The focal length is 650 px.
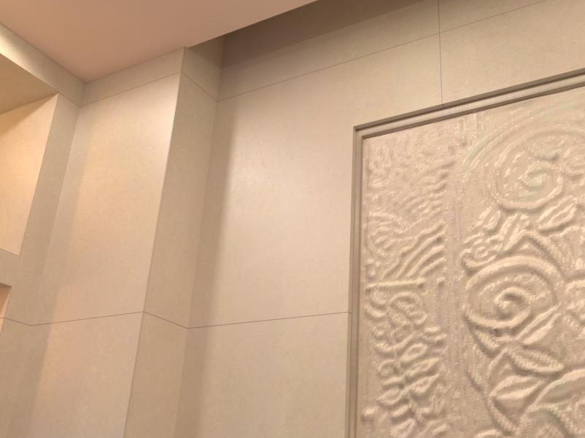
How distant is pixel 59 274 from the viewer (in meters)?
1.62

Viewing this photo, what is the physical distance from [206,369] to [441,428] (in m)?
0.55

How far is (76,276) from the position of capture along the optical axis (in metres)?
1.58

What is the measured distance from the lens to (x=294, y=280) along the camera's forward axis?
1.43 m

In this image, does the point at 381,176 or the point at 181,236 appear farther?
the point at 181,236

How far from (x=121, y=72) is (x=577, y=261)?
129cm

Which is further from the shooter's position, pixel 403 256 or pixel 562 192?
pixel 403 256

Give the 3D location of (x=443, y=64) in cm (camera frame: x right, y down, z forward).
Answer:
(34, -35, 144)

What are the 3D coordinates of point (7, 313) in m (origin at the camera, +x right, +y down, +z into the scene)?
(-0.68, 0.22, 1.55)

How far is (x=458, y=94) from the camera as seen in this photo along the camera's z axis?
1.39m

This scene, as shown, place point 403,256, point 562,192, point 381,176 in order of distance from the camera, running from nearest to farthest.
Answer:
point 562,192
point 403,256
point 381,176

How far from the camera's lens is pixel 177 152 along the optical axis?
1612 millimetres

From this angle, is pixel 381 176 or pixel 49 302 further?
pixel 49 302

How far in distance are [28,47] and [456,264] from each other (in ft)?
4.12

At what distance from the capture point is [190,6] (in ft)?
5.16

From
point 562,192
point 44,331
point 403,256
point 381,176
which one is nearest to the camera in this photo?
point 562,192

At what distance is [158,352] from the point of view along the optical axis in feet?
4.72

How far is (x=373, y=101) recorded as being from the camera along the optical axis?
1.51m

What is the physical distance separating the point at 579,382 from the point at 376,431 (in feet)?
1.24

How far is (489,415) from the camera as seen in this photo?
3.71 ft

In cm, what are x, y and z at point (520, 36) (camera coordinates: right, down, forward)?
(48, -39, 137)

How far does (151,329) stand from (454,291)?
0.66m

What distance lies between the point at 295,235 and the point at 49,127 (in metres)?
0.78
